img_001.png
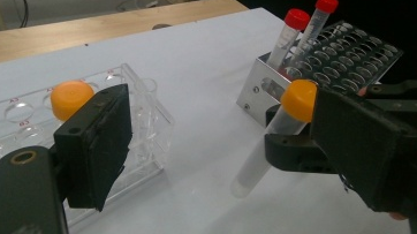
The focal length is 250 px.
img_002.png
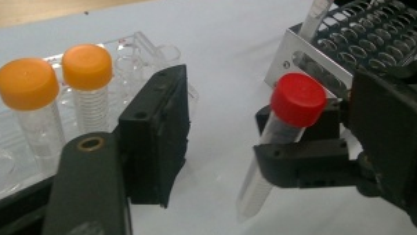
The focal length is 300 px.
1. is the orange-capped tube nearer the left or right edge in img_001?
left
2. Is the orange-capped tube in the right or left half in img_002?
left
